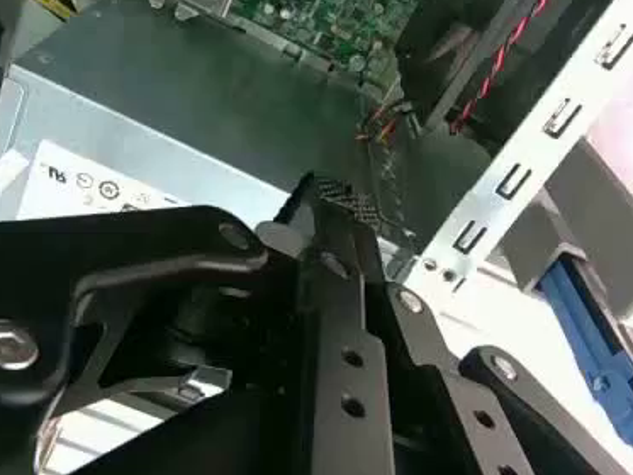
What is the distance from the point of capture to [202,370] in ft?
0.360

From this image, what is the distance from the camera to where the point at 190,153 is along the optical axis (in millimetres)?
212

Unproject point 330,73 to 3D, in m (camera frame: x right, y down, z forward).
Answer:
(0.007, -0.083, 0.344)

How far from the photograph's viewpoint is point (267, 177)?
22.0cm

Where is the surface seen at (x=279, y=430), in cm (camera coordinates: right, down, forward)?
(-0.5, 2.4, 8.5)

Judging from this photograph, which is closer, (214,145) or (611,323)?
(214,145)

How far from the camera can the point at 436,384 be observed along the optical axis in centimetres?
10.0

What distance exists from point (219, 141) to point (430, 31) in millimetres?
102

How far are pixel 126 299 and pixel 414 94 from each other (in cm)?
18.2

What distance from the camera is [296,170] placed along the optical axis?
9.27 inches

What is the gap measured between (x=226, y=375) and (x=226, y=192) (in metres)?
0.112

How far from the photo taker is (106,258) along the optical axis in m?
0.092

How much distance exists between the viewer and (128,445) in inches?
2.86

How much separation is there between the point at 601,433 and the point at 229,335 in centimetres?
46.5

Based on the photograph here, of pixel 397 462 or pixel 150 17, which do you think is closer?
pixel 397 462

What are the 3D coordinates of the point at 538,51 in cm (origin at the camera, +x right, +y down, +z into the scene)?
(6.1, -5.1, 19.0)

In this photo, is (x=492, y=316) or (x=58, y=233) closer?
(x=58, y=233)

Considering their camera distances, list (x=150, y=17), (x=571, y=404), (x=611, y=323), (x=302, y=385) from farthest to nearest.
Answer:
(x=571, y=404)
(x=611, y=323)
(x=150, y=17)
(x=302, y=385)

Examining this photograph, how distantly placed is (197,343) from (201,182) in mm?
115

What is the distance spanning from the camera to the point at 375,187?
25.5 cm

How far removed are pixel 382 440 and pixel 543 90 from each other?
13.8cm

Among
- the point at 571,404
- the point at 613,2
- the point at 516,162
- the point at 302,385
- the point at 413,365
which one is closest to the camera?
the point at 302,385

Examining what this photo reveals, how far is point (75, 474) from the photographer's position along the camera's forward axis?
6.6 centimetres
